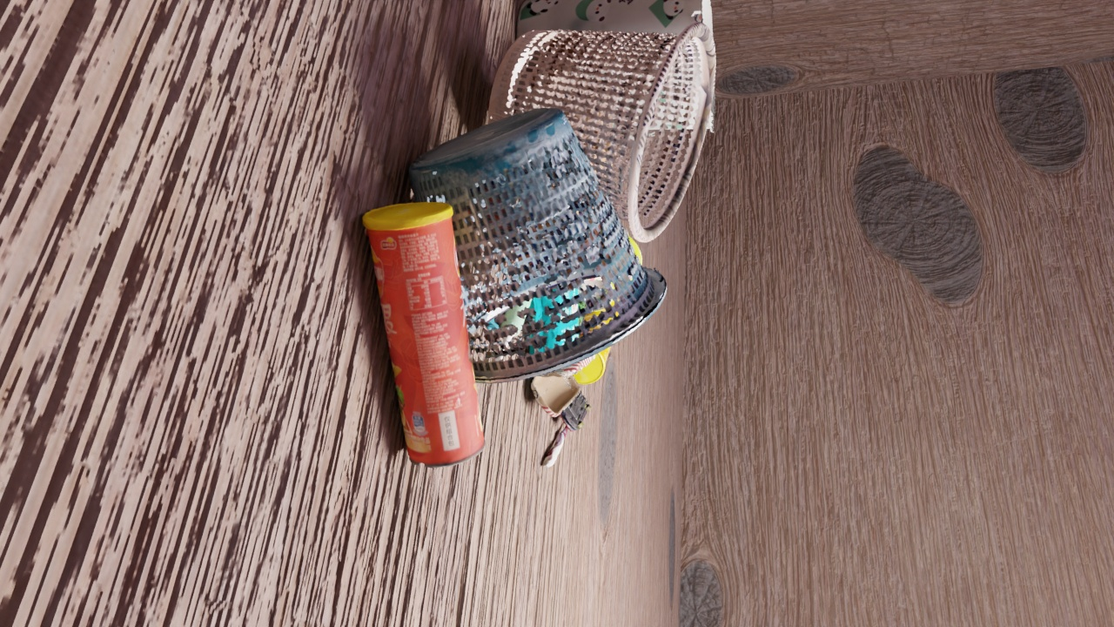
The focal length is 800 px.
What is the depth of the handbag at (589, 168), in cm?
105.8
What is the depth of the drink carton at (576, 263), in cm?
113.0
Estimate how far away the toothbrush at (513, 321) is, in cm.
98.4
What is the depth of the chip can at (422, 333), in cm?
66.7
